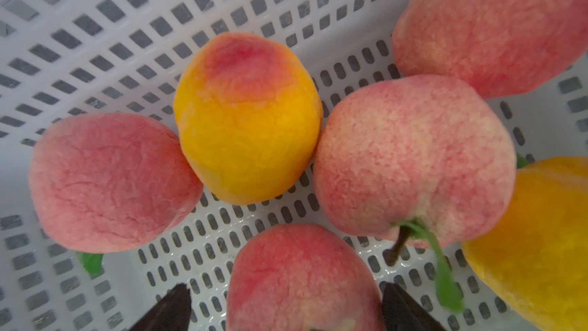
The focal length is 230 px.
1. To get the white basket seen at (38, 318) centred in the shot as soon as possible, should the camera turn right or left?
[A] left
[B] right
[A] left
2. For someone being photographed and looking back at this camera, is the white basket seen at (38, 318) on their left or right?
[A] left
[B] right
[B] right
